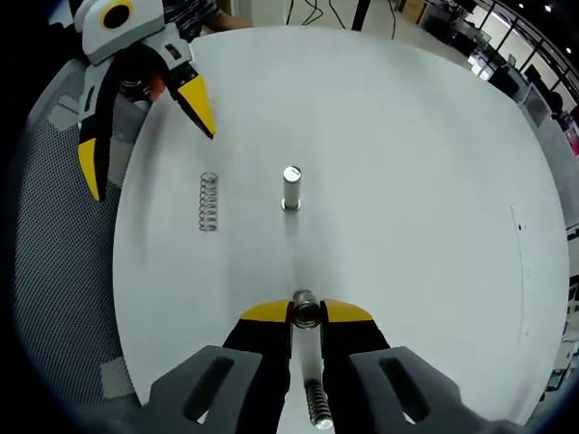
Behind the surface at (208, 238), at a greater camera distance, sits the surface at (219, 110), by 47 millimetres.
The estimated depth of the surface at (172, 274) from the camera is 159 millimetres.
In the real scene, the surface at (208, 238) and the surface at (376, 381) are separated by 163 millimetres, point to point.
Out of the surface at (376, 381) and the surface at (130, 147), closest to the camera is the surface at (376, 381).
